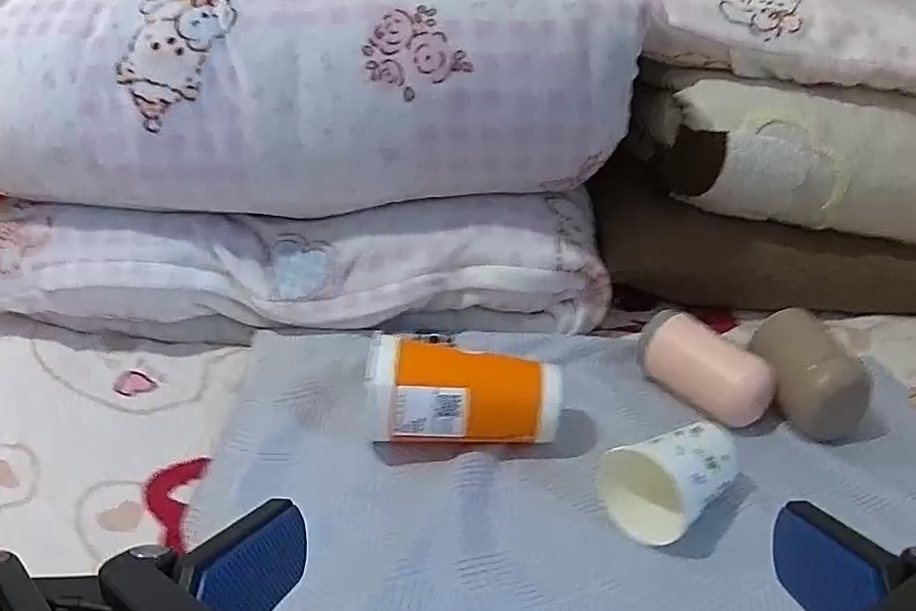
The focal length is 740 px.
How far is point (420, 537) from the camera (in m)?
0.44
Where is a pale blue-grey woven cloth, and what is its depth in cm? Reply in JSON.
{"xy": [484, 575], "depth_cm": 42.4}
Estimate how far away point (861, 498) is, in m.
0.51
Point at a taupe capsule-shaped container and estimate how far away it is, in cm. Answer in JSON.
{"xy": [810, 374], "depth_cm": 54.3}
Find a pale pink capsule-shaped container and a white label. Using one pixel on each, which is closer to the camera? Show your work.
Pale pink capsule-shaped container: at (707, 369), depth ≈ 56.7 cm
White label: at (429, 411), depth ≈ 48.7 cm
Comparison: 48.7 < 56.7
Closer: white label
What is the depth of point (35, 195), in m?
0.54
